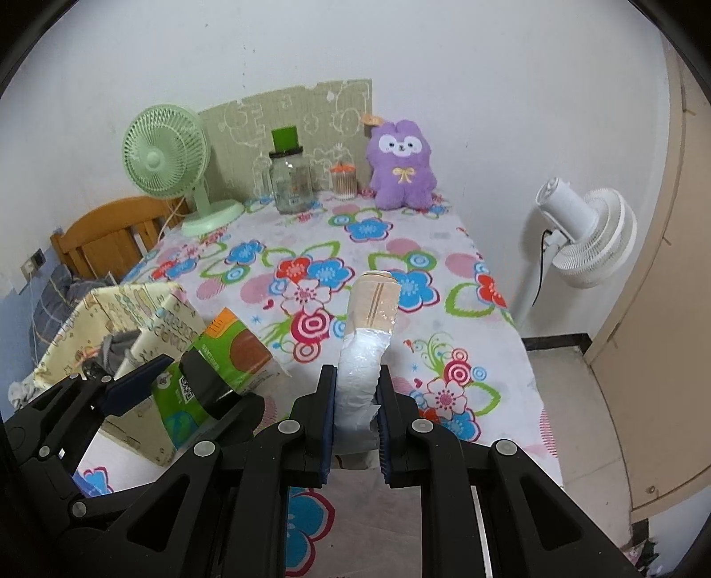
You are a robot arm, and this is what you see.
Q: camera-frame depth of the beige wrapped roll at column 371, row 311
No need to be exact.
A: I'd estimate 12 centimeters.
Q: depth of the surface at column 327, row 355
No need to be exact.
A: I'd estimate 28 centimeters.
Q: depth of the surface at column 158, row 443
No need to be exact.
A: I'd estimate 17 centimeters.
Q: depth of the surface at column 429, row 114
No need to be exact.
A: I'd estimate 51 centimeters.
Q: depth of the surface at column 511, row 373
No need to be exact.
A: I'd estimate 23 centimeters.
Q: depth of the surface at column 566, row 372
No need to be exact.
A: I'd estimate 96 centimeters.
